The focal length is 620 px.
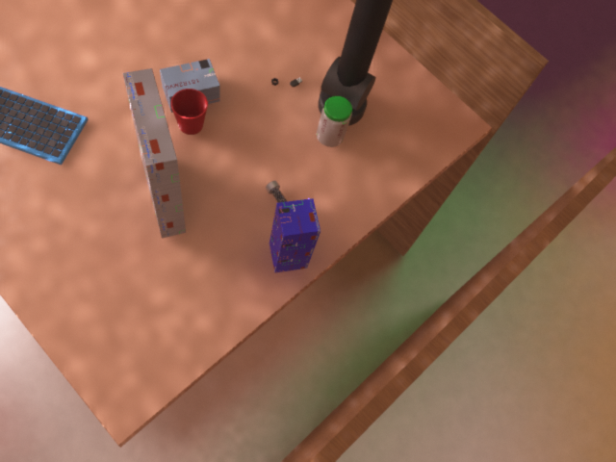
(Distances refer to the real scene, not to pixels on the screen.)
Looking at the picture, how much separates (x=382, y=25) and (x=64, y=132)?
0.734 meters

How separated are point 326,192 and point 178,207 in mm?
366

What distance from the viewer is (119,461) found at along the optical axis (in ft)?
6.345

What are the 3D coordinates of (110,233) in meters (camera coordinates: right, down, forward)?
(-0.422, 0.005, 1.320)

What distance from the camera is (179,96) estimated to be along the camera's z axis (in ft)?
4.589

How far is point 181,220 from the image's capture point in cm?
128.3

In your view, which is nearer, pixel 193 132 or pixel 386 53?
pixel 193 132

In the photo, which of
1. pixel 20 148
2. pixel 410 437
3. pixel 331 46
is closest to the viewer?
pixel 20 148

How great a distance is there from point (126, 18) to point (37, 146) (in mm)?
423

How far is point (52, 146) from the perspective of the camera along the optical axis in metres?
1.367

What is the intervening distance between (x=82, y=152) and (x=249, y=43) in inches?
19.83

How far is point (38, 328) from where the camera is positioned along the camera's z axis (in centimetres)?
122.1

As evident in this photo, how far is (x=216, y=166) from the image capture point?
141.8 centimetres

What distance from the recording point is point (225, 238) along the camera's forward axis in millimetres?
1350

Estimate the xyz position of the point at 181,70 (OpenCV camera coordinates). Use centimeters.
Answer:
(-29.5, -37.3, 143.8)

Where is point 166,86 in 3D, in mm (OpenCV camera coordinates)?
(-325, -332, 1416)

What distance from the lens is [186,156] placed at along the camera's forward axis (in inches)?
55.89

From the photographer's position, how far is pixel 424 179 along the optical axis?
147.9 cm

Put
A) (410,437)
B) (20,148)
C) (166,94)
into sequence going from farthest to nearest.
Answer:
(410,437) → (166,94) → (20,148)

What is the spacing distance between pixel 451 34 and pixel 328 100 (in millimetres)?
358

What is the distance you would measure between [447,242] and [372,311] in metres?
0.425

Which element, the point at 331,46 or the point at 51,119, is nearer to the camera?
the point at 51,119
